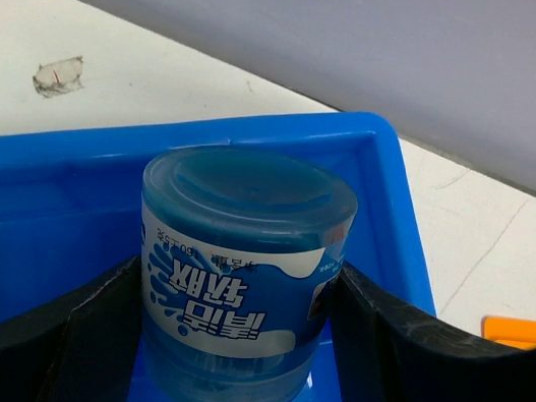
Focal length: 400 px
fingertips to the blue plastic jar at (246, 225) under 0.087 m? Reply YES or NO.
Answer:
YES.
